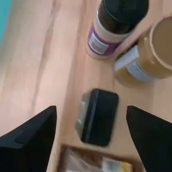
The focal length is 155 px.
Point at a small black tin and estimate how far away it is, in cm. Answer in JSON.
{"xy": [98, 117], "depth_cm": 15.5}
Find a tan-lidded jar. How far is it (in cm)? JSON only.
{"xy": [166, 47], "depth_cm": 14.1}
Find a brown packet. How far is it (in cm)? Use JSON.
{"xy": [94, 164], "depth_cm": 22.2}
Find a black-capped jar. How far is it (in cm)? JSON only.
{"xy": [113, 21], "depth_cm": 14.3}
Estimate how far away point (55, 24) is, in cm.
24.8
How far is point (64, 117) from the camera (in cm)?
23.2
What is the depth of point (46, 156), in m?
0.085
